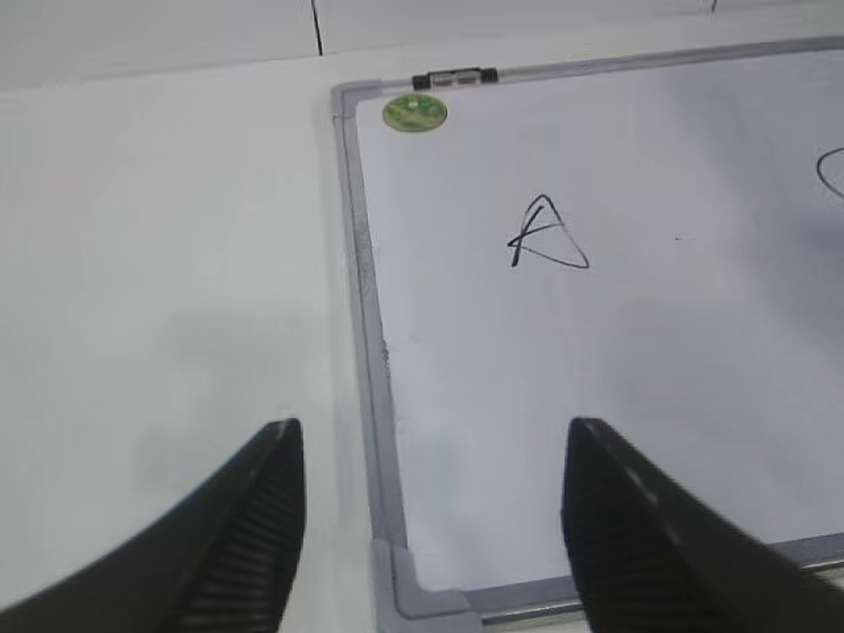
After going 400 millimetres forward, am I still short of the blackboard at column 363, row 264?
no
Quick sanity check: is the green sticker at column 414, row 114 closer than 500 millimetres to the end effector tips?
yes
Estimate the left/right move needed to align the gripper with the marker at column 455, row 81.
19 millimetres right
